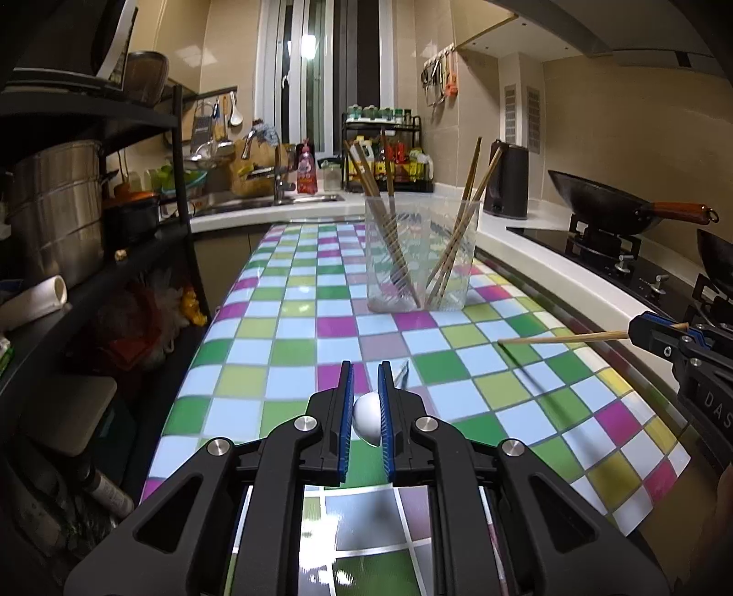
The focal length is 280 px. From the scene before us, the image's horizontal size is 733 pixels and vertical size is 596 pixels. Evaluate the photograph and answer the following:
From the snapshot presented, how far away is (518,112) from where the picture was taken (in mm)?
841

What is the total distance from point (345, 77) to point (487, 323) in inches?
62.23

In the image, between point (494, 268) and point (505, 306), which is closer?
point (505, 306)

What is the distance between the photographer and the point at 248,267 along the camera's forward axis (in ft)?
1.768

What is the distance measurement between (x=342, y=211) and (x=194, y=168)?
778mm

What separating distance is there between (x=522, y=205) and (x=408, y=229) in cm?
66.6

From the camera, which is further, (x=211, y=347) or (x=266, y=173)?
(x=266, y=173)

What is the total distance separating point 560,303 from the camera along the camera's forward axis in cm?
38.0

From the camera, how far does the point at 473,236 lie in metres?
0.349

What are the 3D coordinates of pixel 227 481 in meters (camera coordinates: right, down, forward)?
(-0.035, 0.046, 0.053)

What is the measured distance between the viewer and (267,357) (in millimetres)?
290

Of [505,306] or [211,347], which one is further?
[505,306]

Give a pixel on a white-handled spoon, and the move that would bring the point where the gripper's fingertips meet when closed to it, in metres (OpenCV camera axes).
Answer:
(368, 415), offset (0.001, 0.012, -0.024)

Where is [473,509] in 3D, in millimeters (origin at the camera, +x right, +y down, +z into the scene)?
(22, 44, 44)

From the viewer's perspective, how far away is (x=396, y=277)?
37.0 centimetres

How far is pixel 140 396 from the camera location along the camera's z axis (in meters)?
0.548

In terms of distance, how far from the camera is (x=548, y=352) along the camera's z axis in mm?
288

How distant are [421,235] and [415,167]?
1.126 metres
